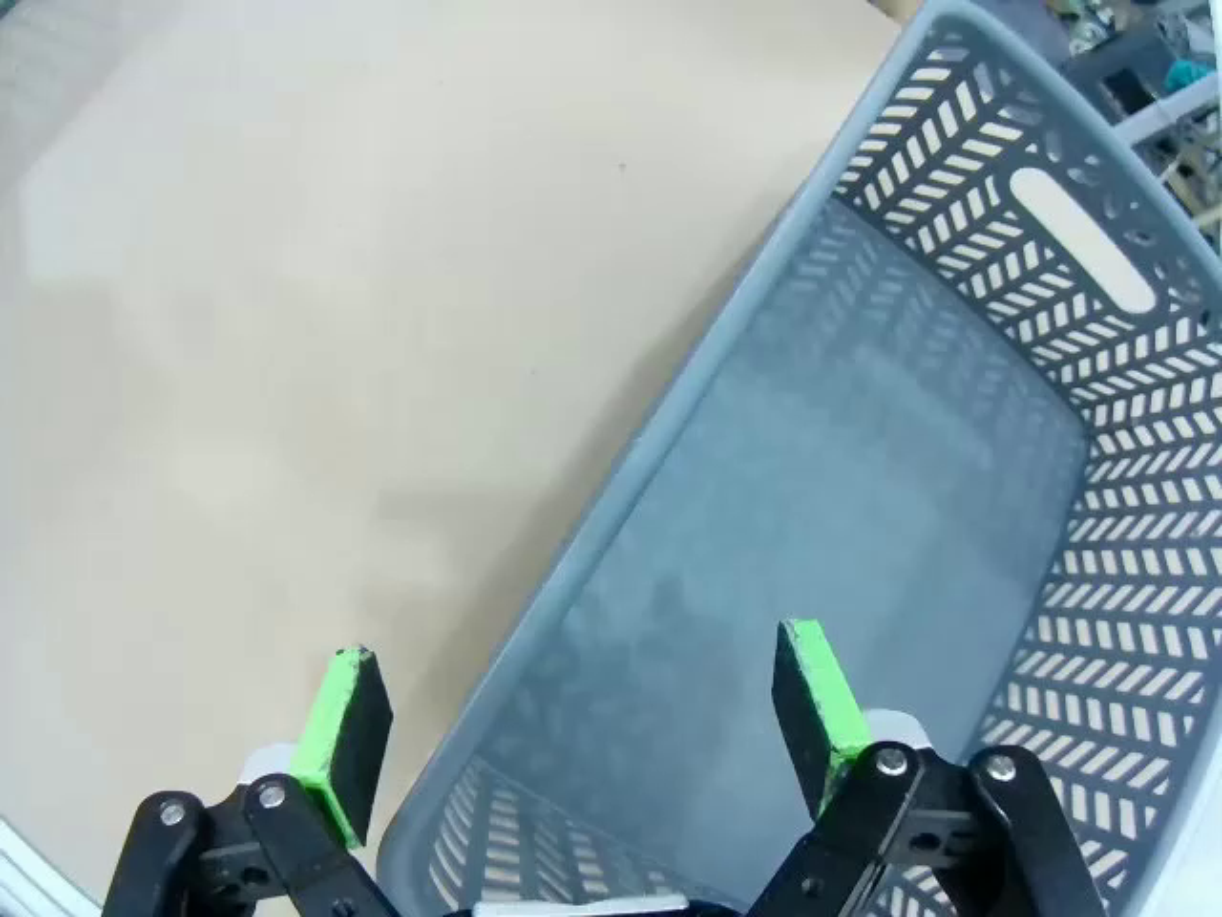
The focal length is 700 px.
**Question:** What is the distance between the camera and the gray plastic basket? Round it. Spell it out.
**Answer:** Twenty-nine centimetres.

